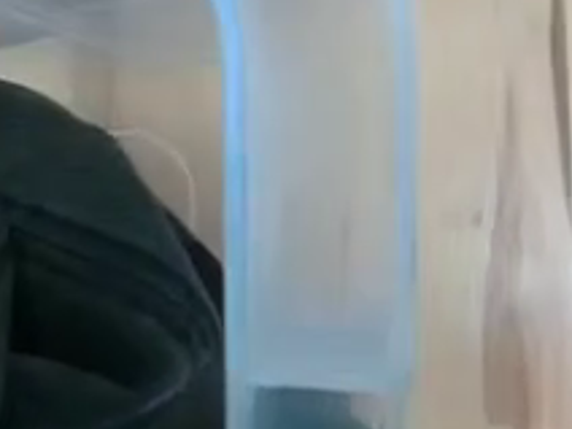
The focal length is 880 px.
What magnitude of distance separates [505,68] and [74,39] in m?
0.124

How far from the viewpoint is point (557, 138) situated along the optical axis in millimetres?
244

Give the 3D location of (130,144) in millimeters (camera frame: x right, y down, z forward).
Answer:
(-46, -20, 254)

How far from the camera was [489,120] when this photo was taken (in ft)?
0.807

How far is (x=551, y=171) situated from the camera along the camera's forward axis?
243mm

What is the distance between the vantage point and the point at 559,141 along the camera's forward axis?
0.799ft

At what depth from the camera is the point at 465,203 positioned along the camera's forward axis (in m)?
0.244

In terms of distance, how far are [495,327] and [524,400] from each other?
0.067ft

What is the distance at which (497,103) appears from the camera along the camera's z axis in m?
0.246

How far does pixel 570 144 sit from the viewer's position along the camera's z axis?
0.243 meters

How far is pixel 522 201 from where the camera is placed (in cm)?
24.3

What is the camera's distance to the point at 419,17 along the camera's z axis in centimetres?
25.1

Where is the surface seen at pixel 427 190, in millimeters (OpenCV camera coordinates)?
(38, -6, 245)

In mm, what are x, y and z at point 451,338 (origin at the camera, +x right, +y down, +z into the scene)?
(44, 34, 240)
